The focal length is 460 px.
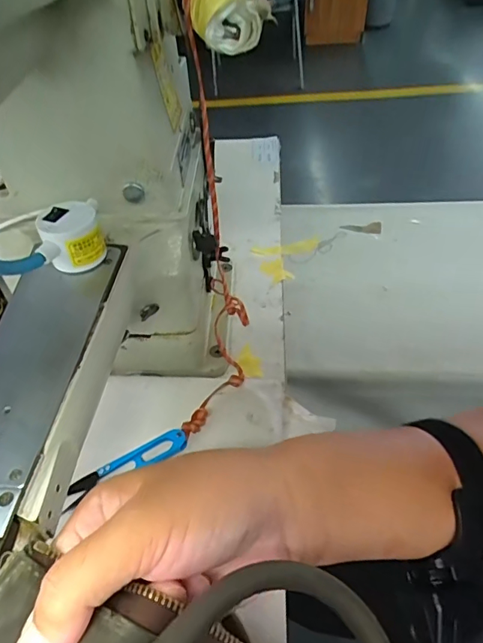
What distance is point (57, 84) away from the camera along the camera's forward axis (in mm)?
262

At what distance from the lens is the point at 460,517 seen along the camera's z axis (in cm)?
24.3

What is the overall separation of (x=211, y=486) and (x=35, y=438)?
0.292 feet

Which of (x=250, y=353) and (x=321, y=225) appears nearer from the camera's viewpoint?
(x=250, y=353)

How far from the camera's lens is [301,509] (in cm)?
20.7

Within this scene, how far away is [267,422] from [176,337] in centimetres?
10.3

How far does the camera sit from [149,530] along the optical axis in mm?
172

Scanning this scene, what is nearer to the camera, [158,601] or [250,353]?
[158,601]

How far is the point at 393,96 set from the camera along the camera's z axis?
2461 millimetres

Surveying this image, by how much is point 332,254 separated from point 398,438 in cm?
62.4

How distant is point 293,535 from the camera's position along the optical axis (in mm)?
206

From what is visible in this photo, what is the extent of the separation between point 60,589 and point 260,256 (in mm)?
425

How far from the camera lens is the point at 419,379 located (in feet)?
2.181

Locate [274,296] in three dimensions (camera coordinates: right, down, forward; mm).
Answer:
(35, -26, 494)

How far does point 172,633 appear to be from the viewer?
0.152 m

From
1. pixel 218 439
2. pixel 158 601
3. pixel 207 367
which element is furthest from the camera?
pixel 207 367

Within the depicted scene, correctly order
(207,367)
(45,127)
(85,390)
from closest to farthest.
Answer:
(85,390) < (45,127) < (207,367)

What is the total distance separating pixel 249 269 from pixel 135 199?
225 millimetres

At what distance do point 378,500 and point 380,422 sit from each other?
0.528m

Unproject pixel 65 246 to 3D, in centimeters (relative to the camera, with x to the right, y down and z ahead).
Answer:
(-10.6, -4.5, 27.8)

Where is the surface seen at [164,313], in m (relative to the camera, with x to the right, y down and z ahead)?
(-0.061, -0.006, 0.366)

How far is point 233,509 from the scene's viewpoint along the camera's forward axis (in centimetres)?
18.7
